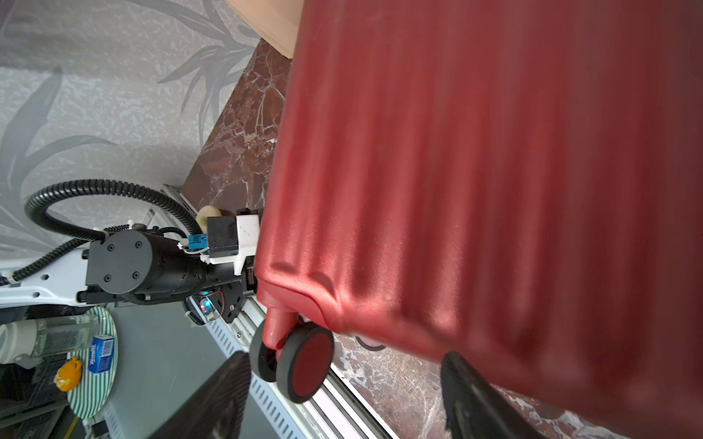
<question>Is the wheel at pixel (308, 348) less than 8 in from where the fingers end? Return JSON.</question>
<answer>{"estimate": true}</answer>
